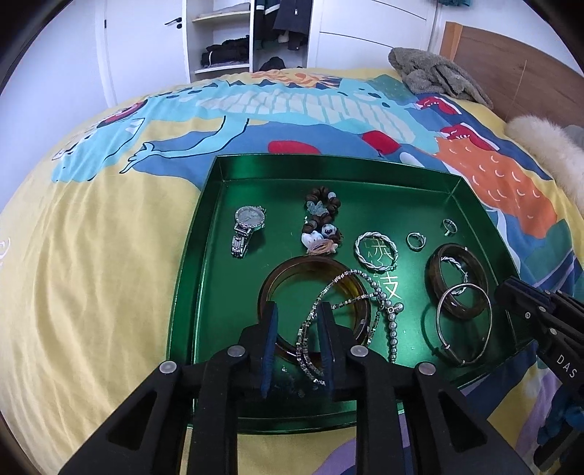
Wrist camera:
how far away is pixel (272, 253) from the camera in this shot
Use centimetres. Leave out the unit.
17.6
Answer this for the image: pixel (282, 352) closer to the camera than pixel (480, 174)? Return a boolean.
true
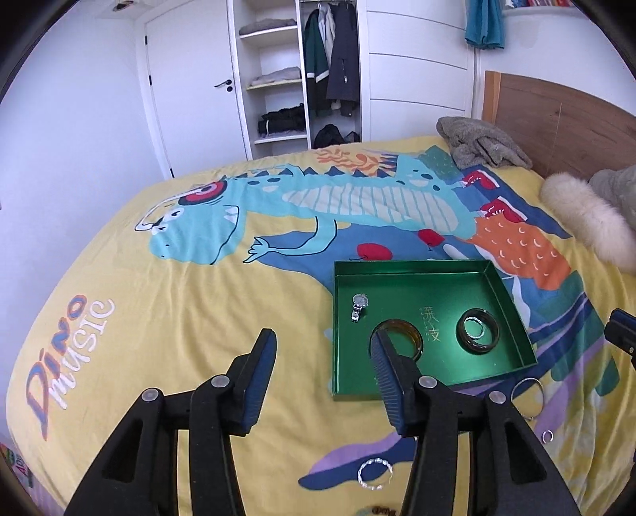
how far away is pixel (158, 151) from the camera in this shot
Use centimetres. Leave out the unit.
176.5
Answer this for the image: pixel (197, 305) closer to the camera than pixel (314, 168)? Return a boolean.
true
